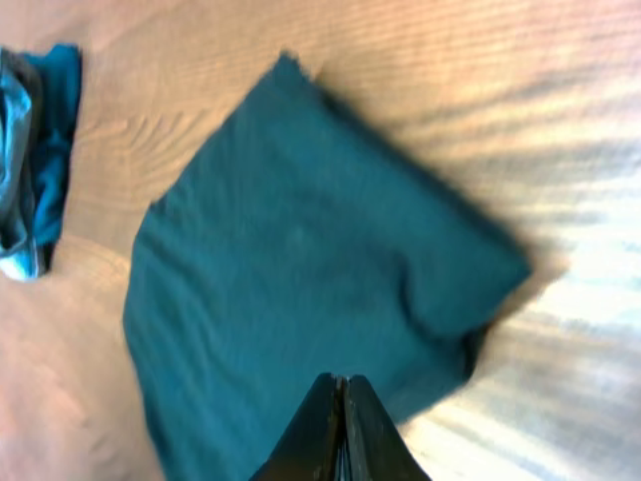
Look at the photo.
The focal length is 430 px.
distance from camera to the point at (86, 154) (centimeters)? 47.6 cm
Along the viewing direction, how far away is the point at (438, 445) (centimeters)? 16.3 cm
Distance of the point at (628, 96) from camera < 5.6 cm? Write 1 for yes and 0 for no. 0
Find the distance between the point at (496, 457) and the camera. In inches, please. 5.8 in
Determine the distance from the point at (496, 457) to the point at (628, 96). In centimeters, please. 12.5 cm
